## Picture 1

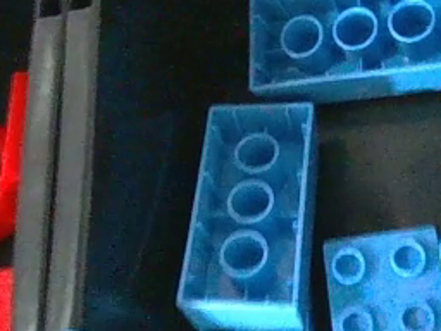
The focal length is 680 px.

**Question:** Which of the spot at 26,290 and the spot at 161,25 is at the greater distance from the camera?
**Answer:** The spot at 161,25

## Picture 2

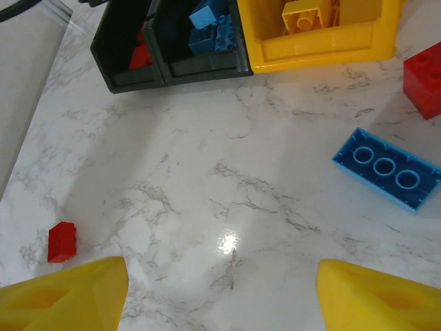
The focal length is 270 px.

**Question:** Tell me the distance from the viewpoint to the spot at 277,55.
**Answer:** Roughly 0.246m

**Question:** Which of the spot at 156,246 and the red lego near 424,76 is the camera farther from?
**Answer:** The spot at 156,246

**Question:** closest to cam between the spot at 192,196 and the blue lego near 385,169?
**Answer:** The blue lego near 385,169

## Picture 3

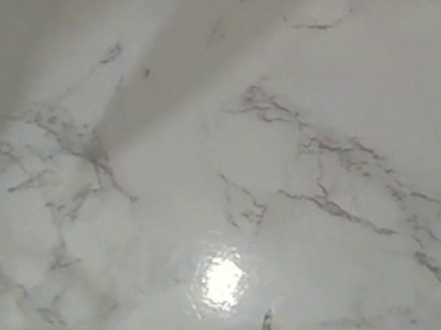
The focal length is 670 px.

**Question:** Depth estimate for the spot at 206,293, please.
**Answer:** Roughly 0.260m

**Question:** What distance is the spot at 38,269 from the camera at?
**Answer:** Roughly 0.306m

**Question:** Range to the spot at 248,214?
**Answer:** Roughly 0.261m

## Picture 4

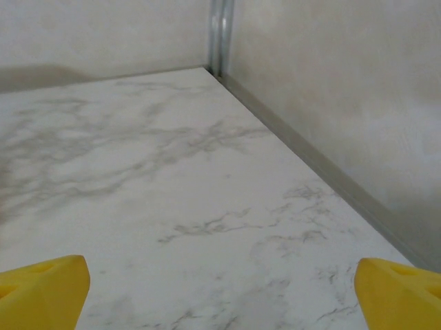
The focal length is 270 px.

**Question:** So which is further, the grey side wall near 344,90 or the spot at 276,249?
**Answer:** The grey side wall near 344,90

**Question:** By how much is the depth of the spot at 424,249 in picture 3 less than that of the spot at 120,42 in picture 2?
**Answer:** 0.173m

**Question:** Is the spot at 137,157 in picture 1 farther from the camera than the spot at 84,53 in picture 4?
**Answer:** No

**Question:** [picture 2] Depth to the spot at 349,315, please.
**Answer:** Roughly 0.071m

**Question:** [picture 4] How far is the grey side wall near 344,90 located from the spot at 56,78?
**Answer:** Roughly 0.441m

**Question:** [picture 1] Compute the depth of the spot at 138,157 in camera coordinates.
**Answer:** Roughly 0.177m

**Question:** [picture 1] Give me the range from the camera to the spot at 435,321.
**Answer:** Roughly 0.168m

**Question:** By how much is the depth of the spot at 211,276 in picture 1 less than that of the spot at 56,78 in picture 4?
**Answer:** 0.261m

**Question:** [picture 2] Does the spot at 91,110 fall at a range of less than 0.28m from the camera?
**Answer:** No

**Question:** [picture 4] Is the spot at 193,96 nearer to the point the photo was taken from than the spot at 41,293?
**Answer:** No

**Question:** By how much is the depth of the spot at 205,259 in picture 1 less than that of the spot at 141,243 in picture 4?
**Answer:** 0.058m

